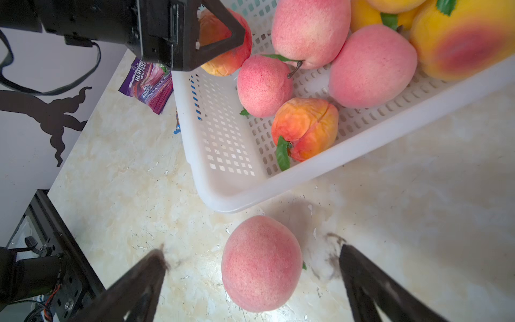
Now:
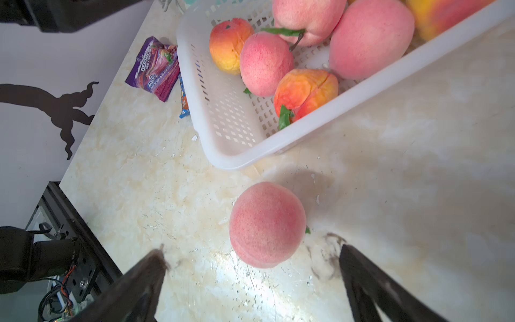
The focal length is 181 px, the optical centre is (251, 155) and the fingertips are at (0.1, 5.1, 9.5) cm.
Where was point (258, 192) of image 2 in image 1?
[252, 232]
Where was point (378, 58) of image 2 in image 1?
[377, 91]
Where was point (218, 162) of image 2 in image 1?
[210, 202]
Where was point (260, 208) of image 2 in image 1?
[254, 253]
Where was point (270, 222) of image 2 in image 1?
[265, 270]
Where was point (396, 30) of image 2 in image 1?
[397, 66]
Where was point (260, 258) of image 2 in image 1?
[253, 306]
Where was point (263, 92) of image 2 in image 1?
[264, 113]
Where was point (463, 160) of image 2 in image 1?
[465, 204]
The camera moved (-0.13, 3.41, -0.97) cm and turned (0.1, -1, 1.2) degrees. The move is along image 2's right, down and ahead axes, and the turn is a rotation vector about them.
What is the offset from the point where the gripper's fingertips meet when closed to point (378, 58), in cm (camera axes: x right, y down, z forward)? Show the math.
In image 1: (377, 91)
Lens distortion: small
Without the rotation = (377, 91) rotated by (-0.1, 1, -1.2) degrees = (380, 88)
Shift in y = 88 - 58 = 30 px
Pixels from centre = 88 - 155 = -67 px
Depth = (focal length * move down - pixels from centre * move ahead) / shift = (181 * 3.41 - (-67) * (-0.97)) / 30 = (617.21 - 64.99) / 30 = 552.22 / 30 = 18.4 cm
Right of the camera ≈ 13.0 cm
Down from the camera ≈ -9.3 cm
Offset = (right, down, depth) - fingertips = (13.0, -9.3, 18.4) - (0.1, 5.1, 9.5) = (12.9, -14.4, 8.9) cm
Between the fingers? no
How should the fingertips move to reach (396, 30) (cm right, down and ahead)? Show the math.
In image 1: (397, 66)
Lens distortion: small, but non-square pixels can throw off triangulation
Estimated depth ≈ 17.1 cm
Right of the camera ≈ 13.8 cm
Down from the camera ≈ -11.1 cm
Offset = (right, down, depth) - fingertips = (13.8, -11.1, 17.1) - (0.1, 5.1, 9.5) = (13.7, -16.2, 7.6) cm
Between the fingers? no
